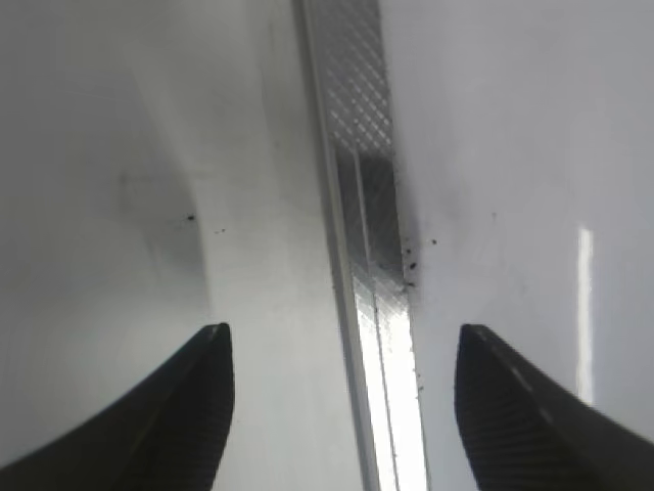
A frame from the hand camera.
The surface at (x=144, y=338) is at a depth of one hundred thirty-nine millimetres.
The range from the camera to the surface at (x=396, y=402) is one hundred fifty-six millimetres.
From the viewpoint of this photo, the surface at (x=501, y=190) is one hundred forty-five millimetres away.
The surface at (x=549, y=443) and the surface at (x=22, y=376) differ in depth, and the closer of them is the surface at (x=549, y=443).
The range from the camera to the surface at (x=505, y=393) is ninety-two millimetres.
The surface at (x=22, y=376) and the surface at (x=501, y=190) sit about one hundred forty-one millimetres from each other.
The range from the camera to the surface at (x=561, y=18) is one hundred thirty-six millimetres.
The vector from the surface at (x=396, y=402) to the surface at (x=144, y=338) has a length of seventy-seven millimetres.
